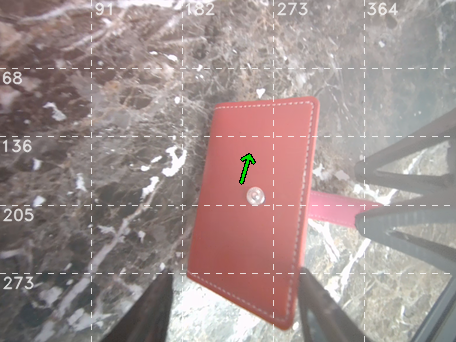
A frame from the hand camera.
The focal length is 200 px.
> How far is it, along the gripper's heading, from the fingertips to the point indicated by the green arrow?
around 1.6 inches
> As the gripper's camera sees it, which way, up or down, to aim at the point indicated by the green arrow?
up
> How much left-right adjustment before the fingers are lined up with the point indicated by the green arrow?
0.4 inches to the right
